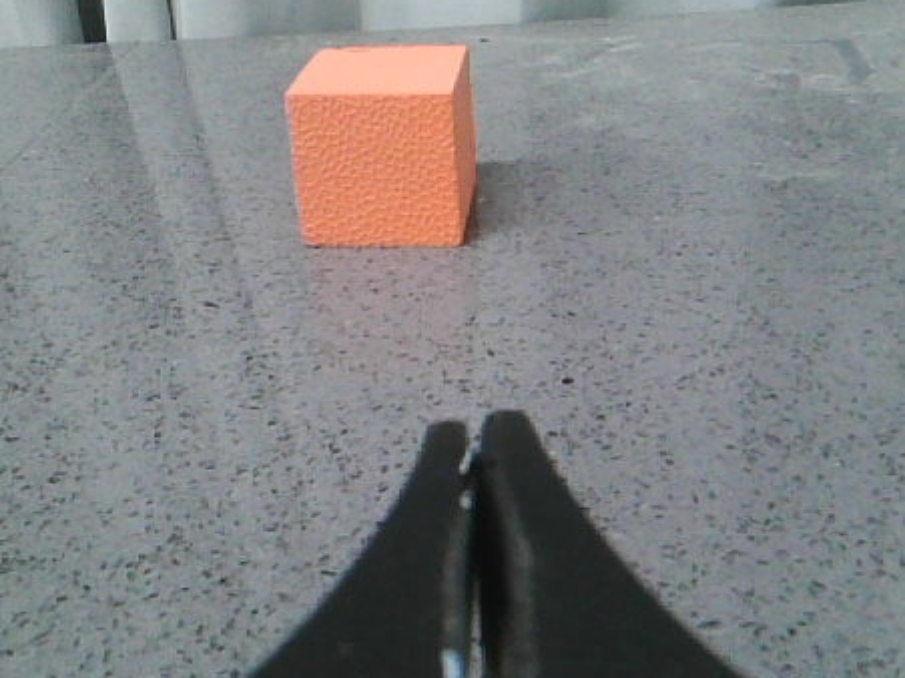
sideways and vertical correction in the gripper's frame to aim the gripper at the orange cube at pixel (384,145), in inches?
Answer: 1.5 to the left and 1.0 down
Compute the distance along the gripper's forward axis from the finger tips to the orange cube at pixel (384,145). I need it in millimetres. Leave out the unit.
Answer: 238
